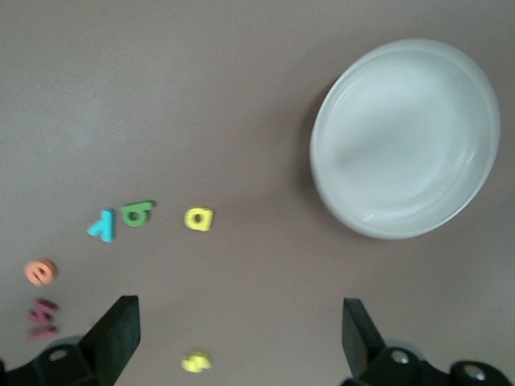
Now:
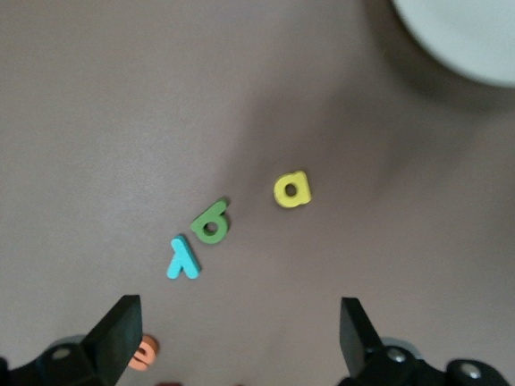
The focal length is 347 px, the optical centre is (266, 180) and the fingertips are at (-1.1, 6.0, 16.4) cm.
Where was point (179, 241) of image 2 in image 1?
[108, 213]
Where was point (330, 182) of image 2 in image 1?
[225, 225]
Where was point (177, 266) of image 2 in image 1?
[97, 228]
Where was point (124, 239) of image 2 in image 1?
[70, 191]
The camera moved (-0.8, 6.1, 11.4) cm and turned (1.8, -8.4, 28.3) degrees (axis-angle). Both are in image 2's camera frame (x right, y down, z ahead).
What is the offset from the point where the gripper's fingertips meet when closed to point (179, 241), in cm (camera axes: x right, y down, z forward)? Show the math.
In image 1: (108, 213)
Lens distortion: small
Corrected for the turn = (108, 213) rotated by (-1.8, 8.4, -28.3) degrees = (198, 278)
Parallax in y = 278 - 241 = 37 px
Pixels from centre = 278 - 180 = 98 px
Depth = (focal length * move down - pixels from centre * move ahead) / parallax = (347 * 6.1 - 98 * 11.4) / 37 = (2116.7 - 1117.2) / 37 = 999.5 / 37 = 27.0 cm
Right of the camera = (x - centre x) * depth / focal length = (179 - 266) * 27.0 / 347 = -6.8 cm
Down from the camera = (y - centre y) * depth / focal length = (241 - 180) * 27.0 / 347 = 4.7 cm
From the fingertips = (right, down, depth) - fingertips = (-6.8, 4.7, 27.0) - (-1.1, 6.0, 16.4) = (-5.7, -1.3, 10.6) cm
Between the fingers? no
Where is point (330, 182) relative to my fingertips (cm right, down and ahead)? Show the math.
In image 1: (225, 225)
Lens distortion: small
Corrected for the turn = (225, 225) rotated by (-1.8, 8.4, -28.3) degrees = (303, 237)
Parallax in y = 237 - 182 = 55 px
Pixels from centre = 237 - 180 = 57 px
Depth = (focal length * move down - pixels from centre * move ahead) / parallax = (347 * 6.1 - 57 * 11.4) / 55 = (2116.7 - 649.8) / 55 = 1466.9 / 55 = 26.7 cm
Right of the camera = (x - centre x) * depth / focal length = (330 - 266) * 26.7 / 347 = 4.9 cm
Down from the camera = (y - centre y) * depth / focal length = (182 - 180) * 26.7 / 347 = 0.2 cm
From the fingertips = (right, down, depth) - fingertips = (4.9, 0.2, 26.7) - (-1.1, 6.0, 16.4) = (6.0, -5.8, 10.3) cm
Between the fingers? no
